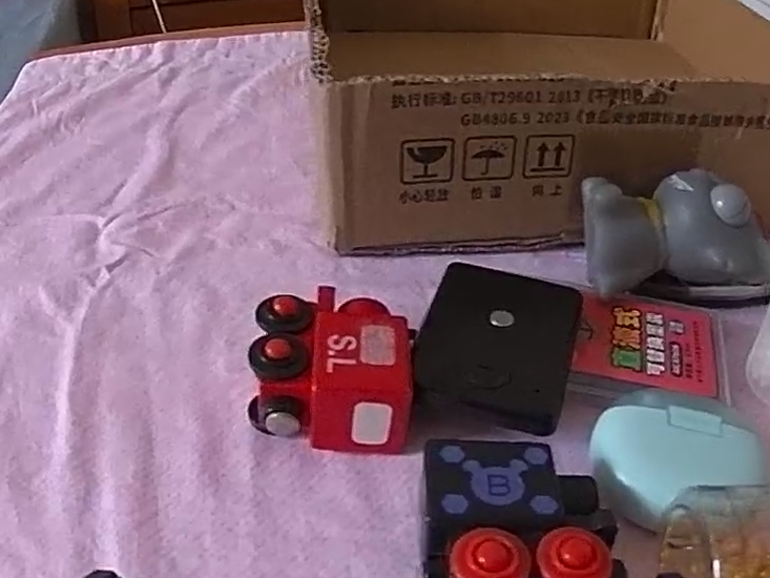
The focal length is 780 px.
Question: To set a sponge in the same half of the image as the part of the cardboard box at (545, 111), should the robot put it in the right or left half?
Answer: right

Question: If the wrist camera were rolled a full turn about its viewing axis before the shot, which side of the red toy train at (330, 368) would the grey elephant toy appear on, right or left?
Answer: right

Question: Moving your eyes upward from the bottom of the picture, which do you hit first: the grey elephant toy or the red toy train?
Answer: the red toy train

